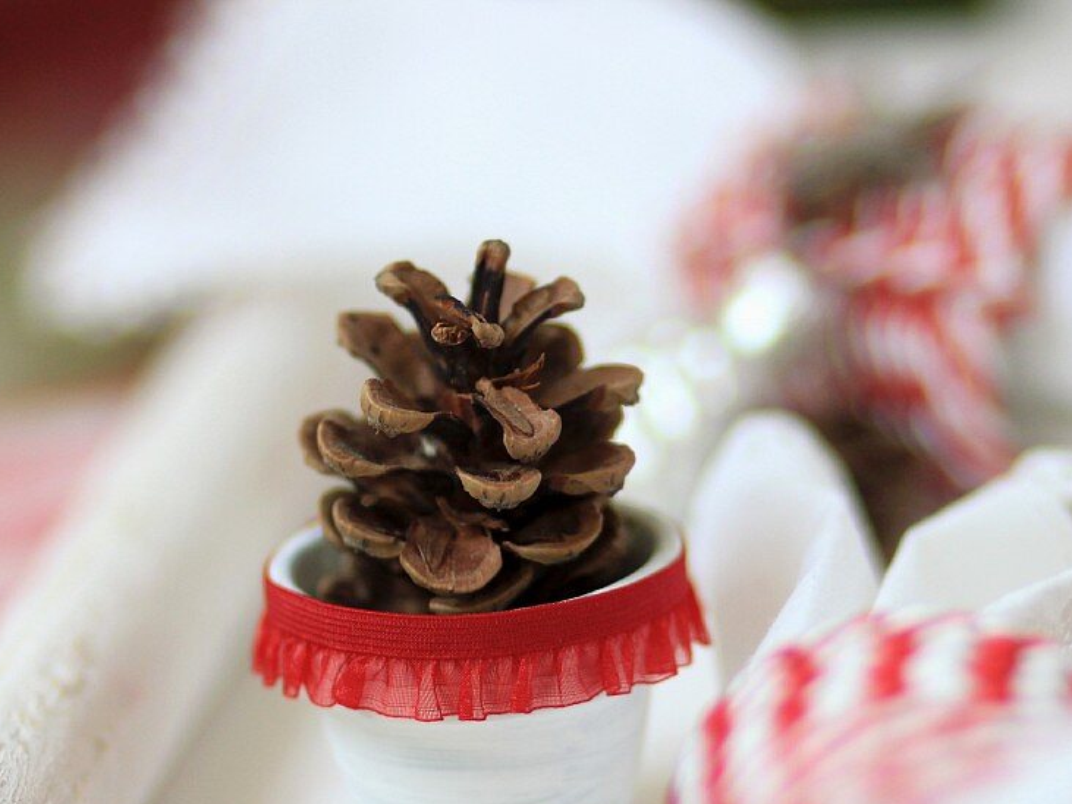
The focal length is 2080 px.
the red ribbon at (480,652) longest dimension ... 0.049 metres
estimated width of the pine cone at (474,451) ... 0.037 metres
